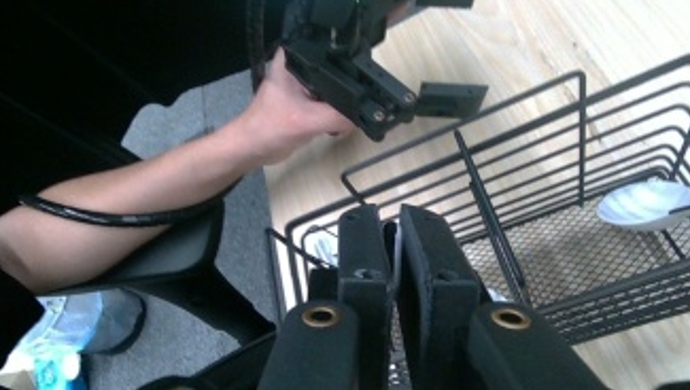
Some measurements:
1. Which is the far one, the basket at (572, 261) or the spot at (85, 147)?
The spot at (85, 147)
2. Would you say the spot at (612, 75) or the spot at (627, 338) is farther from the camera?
The spot at (612, 75)
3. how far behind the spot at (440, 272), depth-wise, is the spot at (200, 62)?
124.1 cm
